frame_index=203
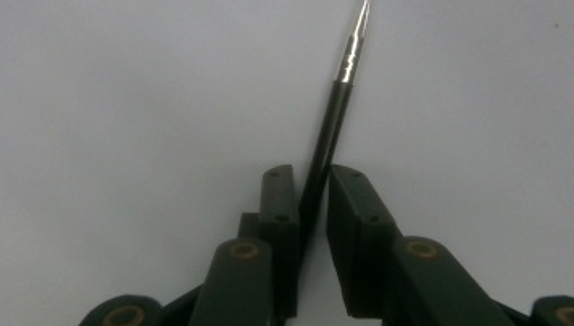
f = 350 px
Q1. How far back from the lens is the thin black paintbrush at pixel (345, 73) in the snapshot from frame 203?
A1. 11.3 cm or so.

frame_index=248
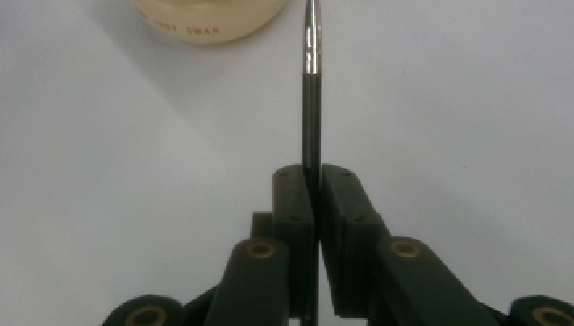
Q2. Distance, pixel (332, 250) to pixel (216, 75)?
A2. Approximately 15.2 cm.

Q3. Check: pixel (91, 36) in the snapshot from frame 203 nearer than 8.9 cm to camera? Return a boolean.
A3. false

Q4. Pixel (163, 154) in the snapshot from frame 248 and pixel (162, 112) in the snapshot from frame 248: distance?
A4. Looks like 2.6 cm.

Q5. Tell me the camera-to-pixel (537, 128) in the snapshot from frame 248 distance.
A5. Close to 18.1 cm.

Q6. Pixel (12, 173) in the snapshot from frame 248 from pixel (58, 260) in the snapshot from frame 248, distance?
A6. Approximately 6.1 cm.

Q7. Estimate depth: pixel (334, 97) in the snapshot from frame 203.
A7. Roughly 11.2 cm from the viewpoint.

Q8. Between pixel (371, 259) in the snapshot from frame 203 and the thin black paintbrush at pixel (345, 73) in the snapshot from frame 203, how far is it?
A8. That's roughly 6.4 cm.

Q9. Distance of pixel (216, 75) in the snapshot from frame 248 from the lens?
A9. 20.5 cm, roughly.

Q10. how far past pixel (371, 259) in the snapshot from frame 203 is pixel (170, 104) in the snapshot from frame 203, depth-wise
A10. It's 4.2 cm deeper.

